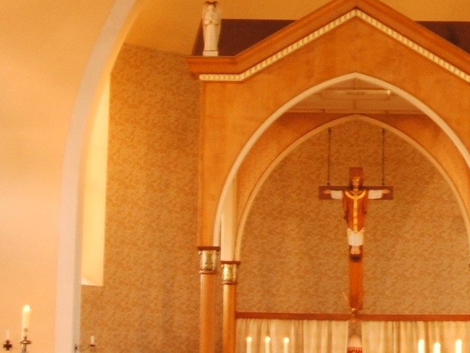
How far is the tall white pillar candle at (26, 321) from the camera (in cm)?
1202.3
